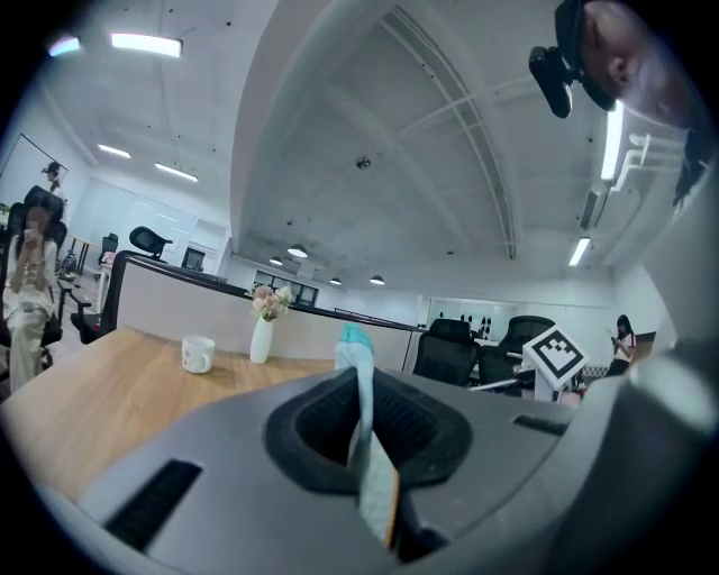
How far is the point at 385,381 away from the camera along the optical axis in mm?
89

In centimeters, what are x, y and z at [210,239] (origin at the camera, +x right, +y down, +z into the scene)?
(-396.1, -116.8, 354.2)

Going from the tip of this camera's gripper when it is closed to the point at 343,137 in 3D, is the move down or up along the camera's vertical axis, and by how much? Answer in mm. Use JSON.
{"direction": "up", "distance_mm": 2321}

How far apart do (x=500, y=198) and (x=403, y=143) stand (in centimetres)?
193.0

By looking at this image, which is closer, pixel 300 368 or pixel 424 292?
pixel 300 368

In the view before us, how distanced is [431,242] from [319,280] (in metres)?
3.808

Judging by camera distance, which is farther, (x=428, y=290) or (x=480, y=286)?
(x=428, y=290)

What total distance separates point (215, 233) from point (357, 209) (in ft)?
12.682

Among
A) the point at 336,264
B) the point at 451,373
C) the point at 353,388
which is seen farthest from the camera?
the point at 336,264

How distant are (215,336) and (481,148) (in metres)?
3.211

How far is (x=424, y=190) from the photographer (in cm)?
284.0

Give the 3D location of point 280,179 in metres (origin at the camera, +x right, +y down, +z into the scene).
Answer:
(-1.708, -2.248, 3.085)

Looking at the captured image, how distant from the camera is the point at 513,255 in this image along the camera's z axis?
11.759 feet

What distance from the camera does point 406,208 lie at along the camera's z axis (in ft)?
11.235

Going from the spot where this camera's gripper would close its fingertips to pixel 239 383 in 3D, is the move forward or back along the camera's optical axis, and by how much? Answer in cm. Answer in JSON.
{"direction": "forward", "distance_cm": 28.0}

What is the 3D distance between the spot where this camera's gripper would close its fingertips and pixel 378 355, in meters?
1.124

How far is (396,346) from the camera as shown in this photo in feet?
4.144

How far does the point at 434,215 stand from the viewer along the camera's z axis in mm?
3404

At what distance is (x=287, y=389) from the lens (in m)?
0.074

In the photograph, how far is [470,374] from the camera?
100.9cm

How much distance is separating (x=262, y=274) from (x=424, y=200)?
533.2 centimetres

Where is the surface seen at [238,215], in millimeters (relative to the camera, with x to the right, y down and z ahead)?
(-2120, -1203, 2463)

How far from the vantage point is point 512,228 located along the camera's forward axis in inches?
107.00

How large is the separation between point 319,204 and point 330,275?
2641 millimetres

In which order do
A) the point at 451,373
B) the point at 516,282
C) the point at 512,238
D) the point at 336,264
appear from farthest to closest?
1. the point at 336,264
2. the point at 516,282
3. the point at 512,238
4. the point at 451,373

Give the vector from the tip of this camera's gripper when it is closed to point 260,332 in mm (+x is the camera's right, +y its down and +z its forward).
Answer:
(-393, 137, 472)
